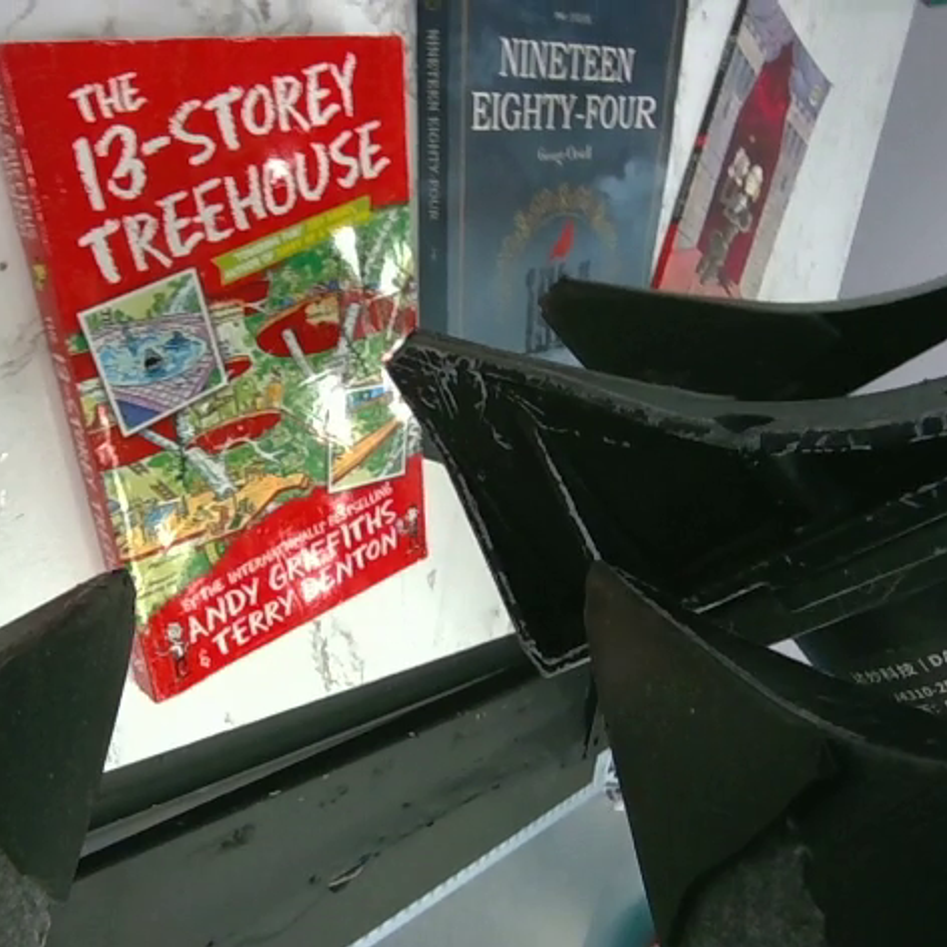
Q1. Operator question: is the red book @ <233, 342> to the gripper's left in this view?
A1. Yes

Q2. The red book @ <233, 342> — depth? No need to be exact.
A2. Looks like 10 in.

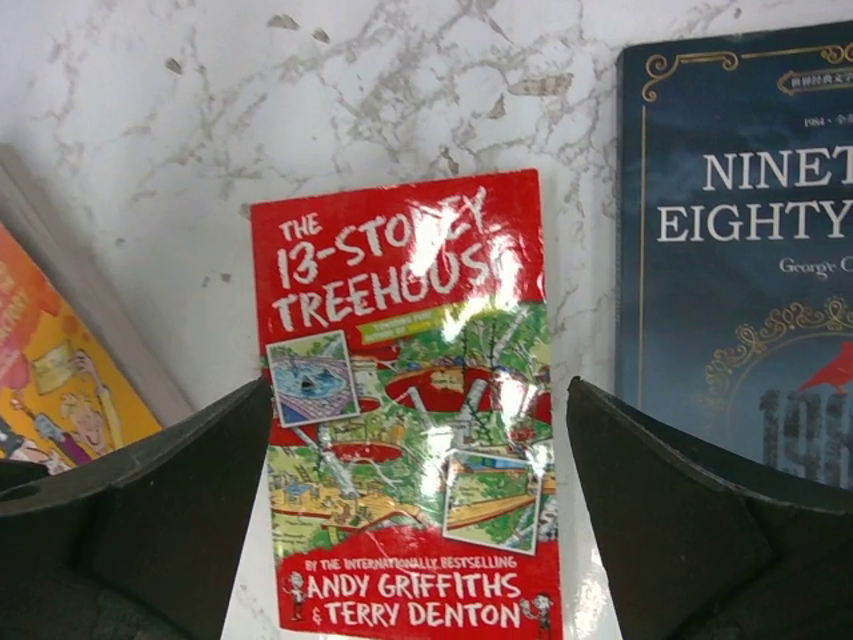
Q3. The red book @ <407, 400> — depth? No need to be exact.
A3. Looks like 9 in.

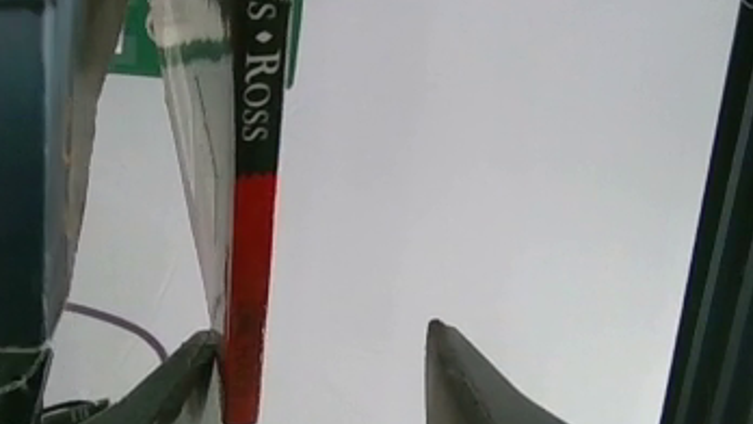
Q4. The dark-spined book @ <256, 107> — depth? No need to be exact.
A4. Looks like 3 in.

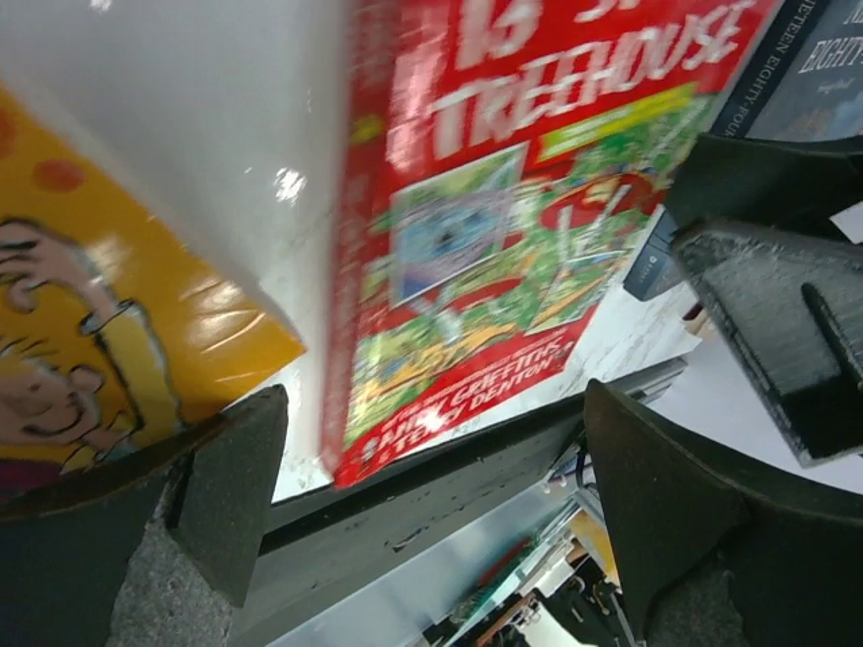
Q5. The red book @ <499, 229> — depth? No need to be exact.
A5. Looks like 6 in.

